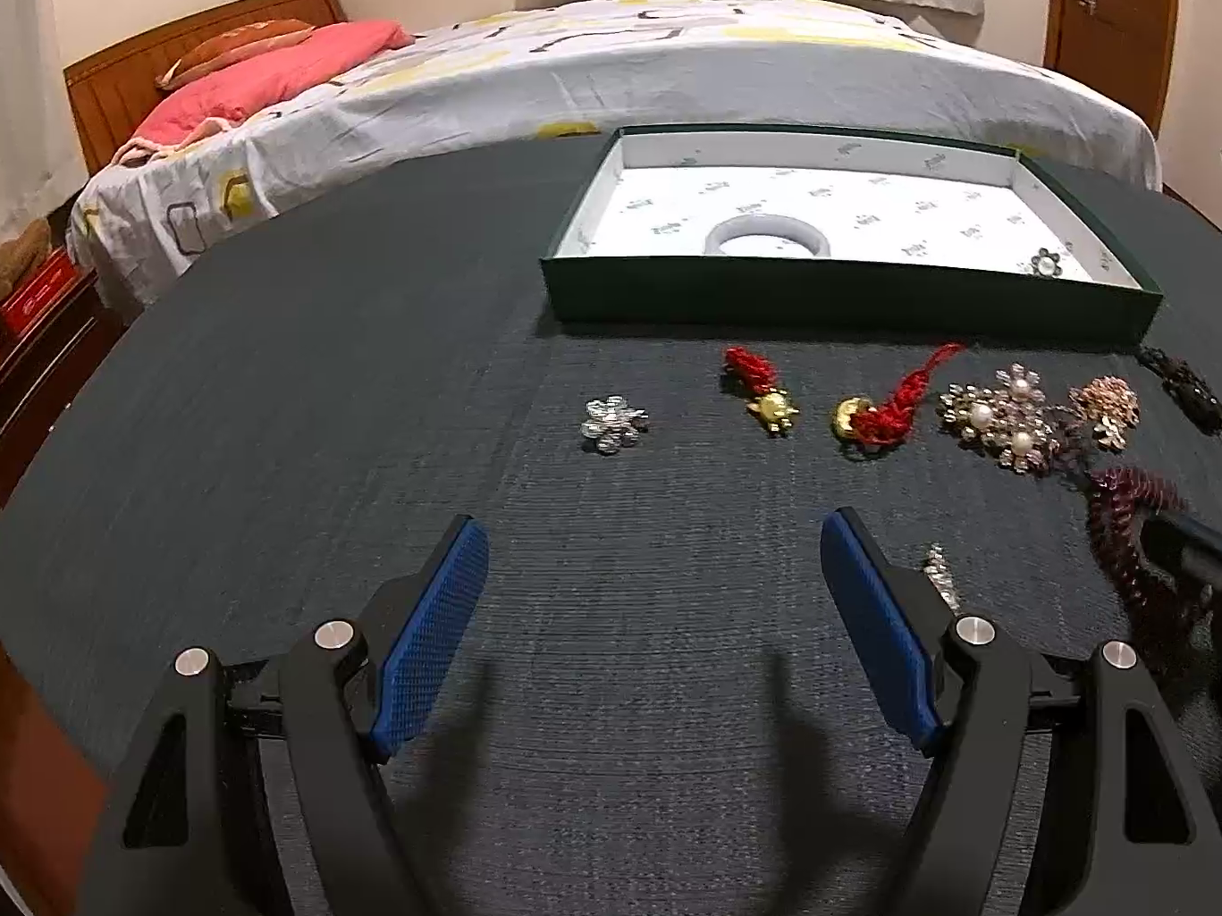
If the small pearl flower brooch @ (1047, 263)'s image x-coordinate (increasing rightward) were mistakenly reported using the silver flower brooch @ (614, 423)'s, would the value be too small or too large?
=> Too small
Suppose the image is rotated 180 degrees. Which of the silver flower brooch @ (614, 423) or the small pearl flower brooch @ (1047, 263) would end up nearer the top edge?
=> The silver flower brooch
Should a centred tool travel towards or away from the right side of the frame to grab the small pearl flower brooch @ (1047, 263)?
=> Towards
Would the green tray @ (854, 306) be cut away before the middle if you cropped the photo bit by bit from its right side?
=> Yes
